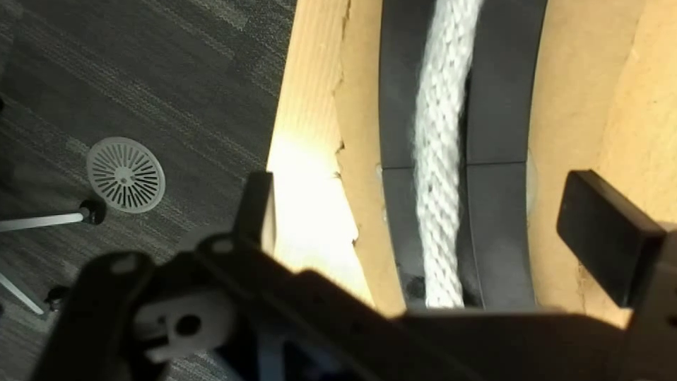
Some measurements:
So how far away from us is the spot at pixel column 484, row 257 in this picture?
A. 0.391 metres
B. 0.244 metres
B. 0.244 metres
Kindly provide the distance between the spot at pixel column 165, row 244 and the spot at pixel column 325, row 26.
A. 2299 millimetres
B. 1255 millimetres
B. 1255 millimetres
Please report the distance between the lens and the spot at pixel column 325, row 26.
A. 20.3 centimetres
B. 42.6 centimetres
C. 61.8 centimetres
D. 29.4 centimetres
D. 29.4 centimetres
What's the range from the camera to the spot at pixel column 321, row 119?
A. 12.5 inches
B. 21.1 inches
A. 12.5 inches
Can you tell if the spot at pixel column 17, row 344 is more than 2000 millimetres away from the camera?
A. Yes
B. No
B. No
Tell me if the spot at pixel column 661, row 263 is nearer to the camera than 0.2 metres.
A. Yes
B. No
A. Yes
